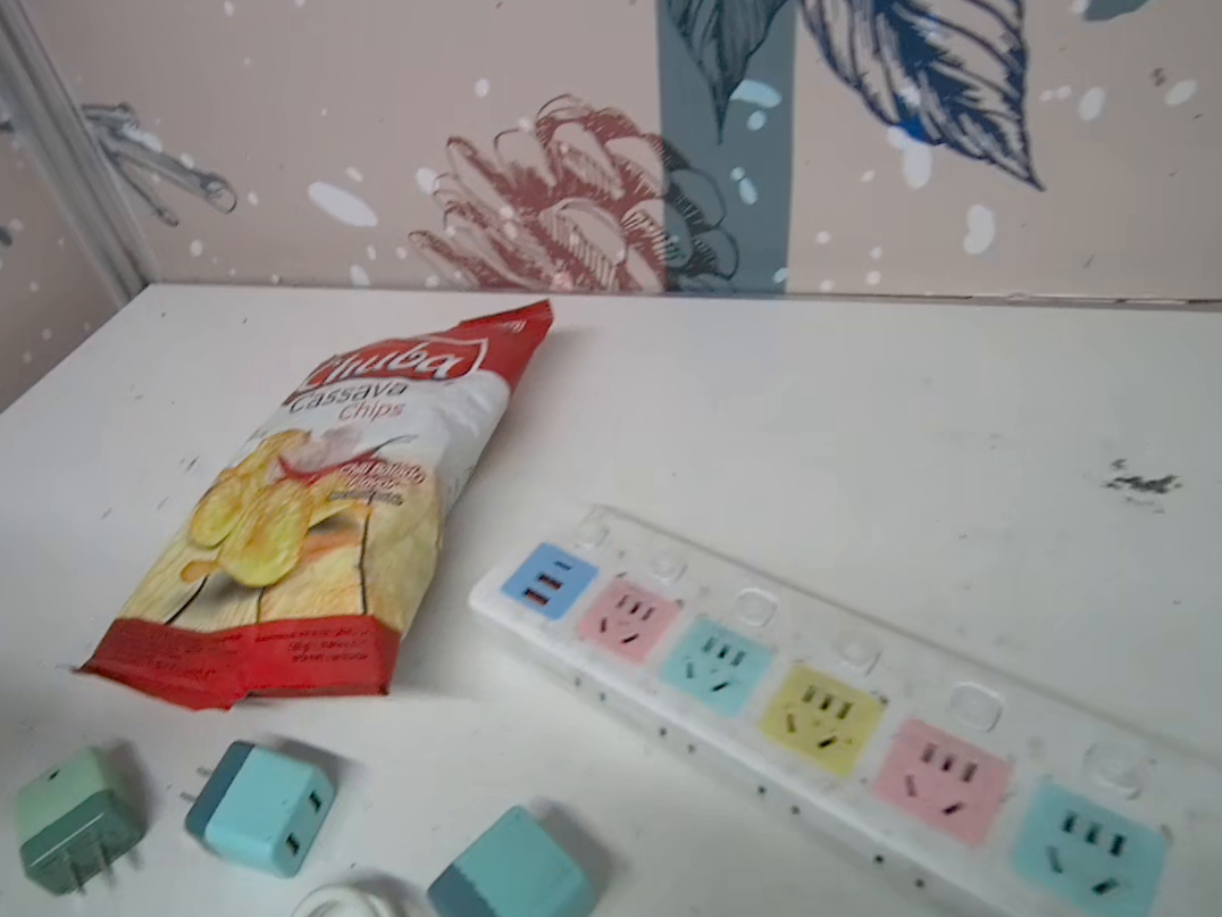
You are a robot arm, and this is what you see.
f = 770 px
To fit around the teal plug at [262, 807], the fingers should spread 5.0 cm.
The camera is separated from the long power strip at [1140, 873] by 22.7 cm.
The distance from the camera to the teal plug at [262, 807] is 30.7 cm.
